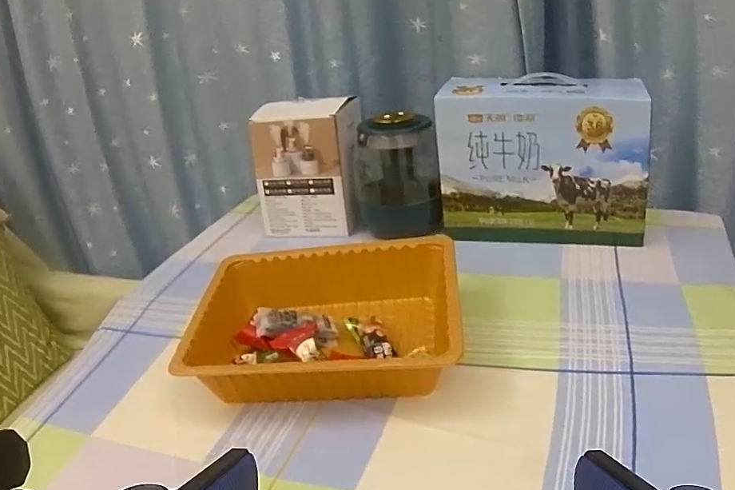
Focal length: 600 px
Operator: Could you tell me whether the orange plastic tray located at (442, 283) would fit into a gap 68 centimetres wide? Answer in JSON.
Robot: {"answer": true}
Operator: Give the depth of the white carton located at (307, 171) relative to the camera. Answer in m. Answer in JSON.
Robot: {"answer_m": 0.824}
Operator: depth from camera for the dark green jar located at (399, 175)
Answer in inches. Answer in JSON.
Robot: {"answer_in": 31.4}
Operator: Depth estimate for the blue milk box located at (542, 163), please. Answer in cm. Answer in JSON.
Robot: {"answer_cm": 74.1}
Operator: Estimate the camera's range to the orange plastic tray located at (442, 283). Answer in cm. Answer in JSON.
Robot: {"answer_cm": 61.3}
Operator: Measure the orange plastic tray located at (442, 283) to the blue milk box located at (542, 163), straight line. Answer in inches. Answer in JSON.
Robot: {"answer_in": 9.7}
